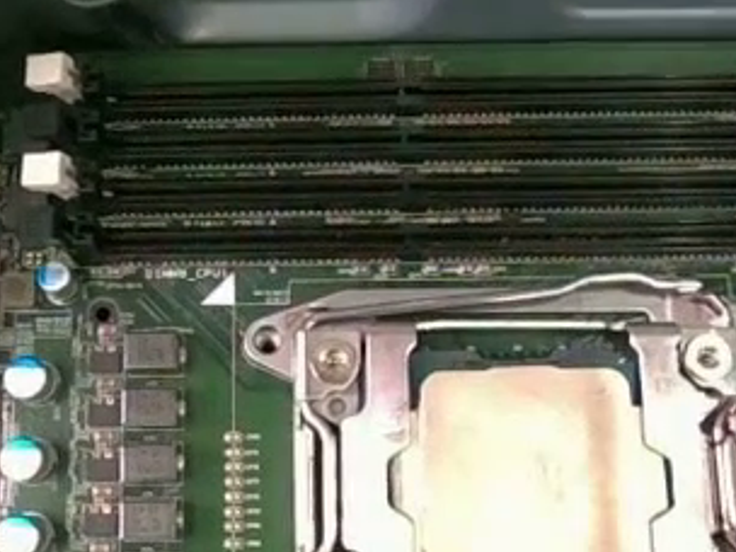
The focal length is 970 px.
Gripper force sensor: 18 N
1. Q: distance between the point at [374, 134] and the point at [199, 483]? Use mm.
76 millimeters
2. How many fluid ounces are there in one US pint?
There are 16 US fluid ounces in one US pint.
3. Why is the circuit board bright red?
The circuit board isn't red; it is green.
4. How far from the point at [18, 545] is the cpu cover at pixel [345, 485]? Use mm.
59 millimeters
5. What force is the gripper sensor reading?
18 N
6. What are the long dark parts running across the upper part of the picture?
Memory slots
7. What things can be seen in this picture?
A green circuit board with long black memory slots, a processor in a metal socket frame, round capacitors and square grey components.
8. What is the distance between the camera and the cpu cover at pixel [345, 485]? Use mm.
173 millimeters
